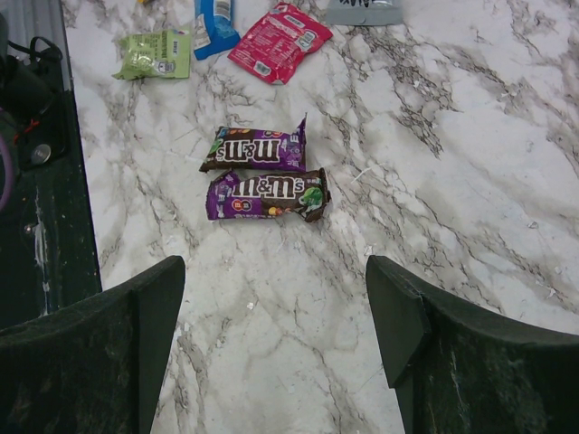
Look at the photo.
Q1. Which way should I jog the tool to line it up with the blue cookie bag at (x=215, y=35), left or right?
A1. left

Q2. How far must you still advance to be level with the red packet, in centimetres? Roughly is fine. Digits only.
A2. 37

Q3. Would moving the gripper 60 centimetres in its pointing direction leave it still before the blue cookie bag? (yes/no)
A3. No

